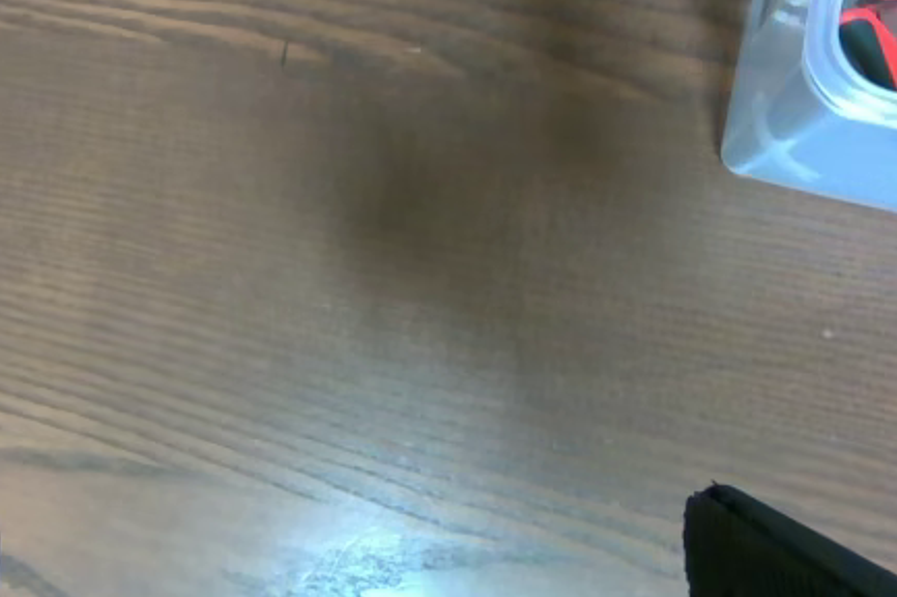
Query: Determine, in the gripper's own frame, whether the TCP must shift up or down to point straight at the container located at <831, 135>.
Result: up
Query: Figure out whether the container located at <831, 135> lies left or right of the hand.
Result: right
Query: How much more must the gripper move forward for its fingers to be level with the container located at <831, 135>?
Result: approximately 11.0 cm
